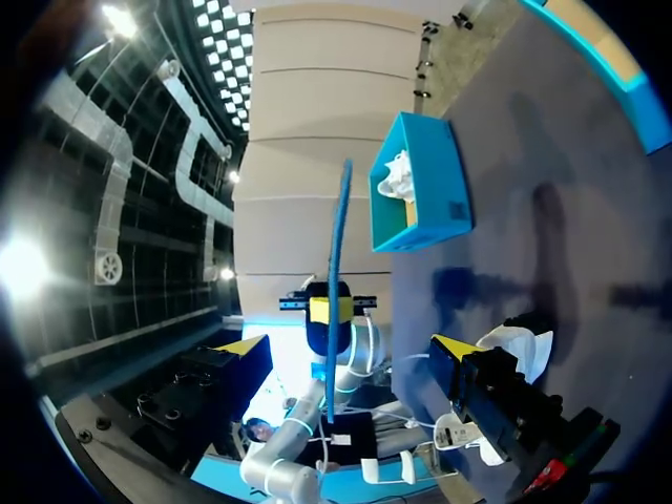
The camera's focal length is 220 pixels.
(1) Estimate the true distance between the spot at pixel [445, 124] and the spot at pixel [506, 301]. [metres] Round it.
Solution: Just about 0.45m.
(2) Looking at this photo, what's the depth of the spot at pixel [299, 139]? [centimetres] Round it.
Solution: Maybe 202cm.
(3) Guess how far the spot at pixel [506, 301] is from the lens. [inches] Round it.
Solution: I'd say 13in.
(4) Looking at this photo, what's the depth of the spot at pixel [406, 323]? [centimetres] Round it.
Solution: About 81cm from the camera.
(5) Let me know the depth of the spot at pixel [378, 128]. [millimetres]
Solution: It's 2074mm away.
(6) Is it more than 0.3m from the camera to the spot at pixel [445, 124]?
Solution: Yes.
